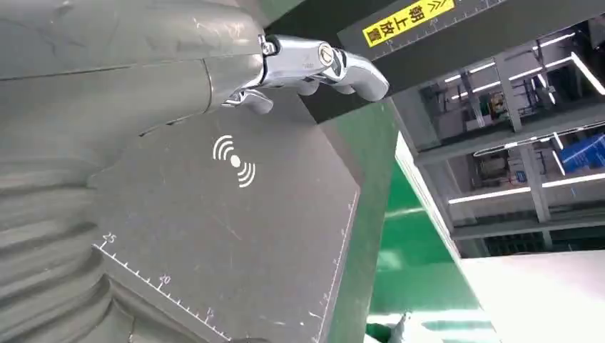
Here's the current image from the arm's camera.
The z-distance from the camera to the spot at pixel (367, 324) is 18.0 in.
A string stretched from the spot at pixel (207, 120) to the spot at pixel (367, 324) would measure 14.7 in.
The spot at pixel (207, 120) is at a depth of 11.1 in.
